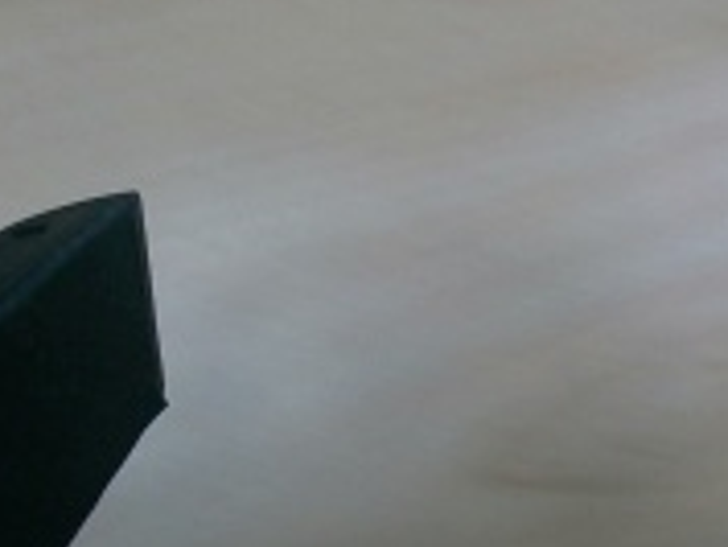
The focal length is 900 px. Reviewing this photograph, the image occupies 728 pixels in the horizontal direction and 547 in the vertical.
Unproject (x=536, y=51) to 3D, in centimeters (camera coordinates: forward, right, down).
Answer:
(17.3, 3.5, -4.4)

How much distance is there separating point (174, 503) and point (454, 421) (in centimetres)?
4.2

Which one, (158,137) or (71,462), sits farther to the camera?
(158,137)

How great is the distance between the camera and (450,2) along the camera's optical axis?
0.589 feet

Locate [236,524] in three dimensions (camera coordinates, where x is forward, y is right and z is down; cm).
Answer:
(13.4, -1.7, 3.5)

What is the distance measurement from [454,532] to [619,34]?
0.104 meters

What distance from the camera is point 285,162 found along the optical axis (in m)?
0.162

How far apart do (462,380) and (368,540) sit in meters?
0.028

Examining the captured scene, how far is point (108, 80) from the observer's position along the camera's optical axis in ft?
0.564

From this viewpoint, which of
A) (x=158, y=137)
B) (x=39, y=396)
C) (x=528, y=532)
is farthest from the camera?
(x=158, y=137)

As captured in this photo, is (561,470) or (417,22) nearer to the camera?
(561,470)

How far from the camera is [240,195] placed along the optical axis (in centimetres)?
15.9

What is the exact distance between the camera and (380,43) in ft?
0.573

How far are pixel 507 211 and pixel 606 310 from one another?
0.025 metres

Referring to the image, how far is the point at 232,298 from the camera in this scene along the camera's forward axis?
0.493 feet

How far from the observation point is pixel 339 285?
5.93 inches

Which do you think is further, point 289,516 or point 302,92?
point 302,92

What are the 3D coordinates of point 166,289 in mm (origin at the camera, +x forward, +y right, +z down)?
(151, -31, 2)

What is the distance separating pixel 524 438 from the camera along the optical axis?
5.40 inches

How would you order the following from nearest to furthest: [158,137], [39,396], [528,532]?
[39,396], [528,532], [158,137]

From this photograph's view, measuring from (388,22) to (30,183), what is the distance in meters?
0.072

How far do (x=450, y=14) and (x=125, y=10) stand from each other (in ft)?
0.208

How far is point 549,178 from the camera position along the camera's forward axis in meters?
0.159
